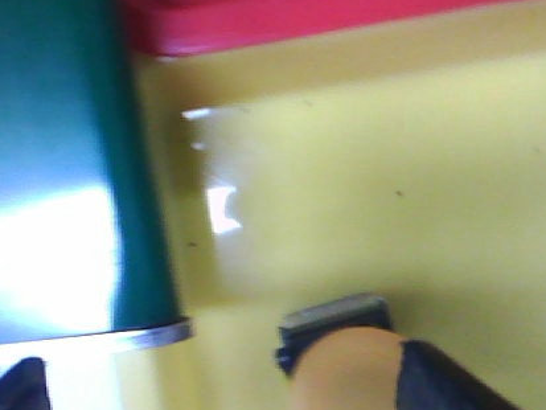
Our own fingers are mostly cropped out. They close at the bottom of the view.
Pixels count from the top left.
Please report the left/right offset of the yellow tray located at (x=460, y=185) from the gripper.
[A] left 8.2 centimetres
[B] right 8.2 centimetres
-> B
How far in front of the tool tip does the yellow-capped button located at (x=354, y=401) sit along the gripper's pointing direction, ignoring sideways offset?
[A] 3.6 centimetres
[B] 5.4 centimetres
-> A
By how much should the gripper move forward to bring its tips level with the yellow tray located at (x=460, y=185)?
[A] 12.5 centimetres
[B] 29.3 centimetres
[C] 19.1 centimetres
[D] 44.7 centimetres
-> A
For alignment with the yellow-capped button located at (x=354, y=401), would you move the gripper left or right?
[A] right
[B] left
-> A
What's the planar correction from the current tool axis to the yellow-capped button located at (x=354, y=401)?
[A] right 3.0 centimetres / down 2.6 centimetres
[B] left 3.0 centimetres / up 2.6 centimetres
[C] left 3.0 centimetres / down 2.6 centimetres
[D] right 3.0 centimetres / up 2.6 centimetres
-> A
